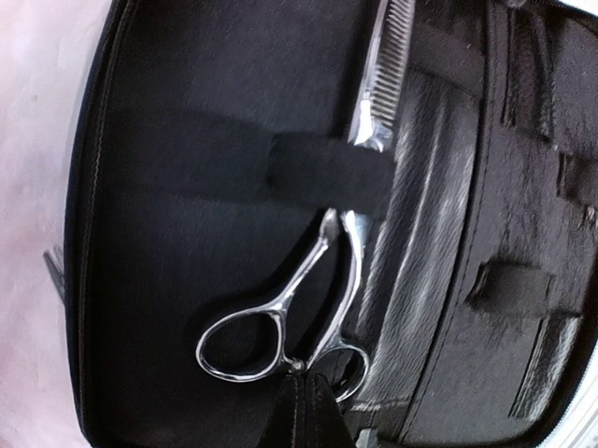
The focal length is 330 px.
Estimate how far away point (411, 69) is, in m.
0.090
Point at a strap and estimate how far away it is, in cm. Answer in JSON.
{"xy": [177, 151], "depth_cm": 8.1}
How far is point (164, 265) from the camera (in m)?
0.087
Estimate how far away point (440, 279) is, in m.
0.102
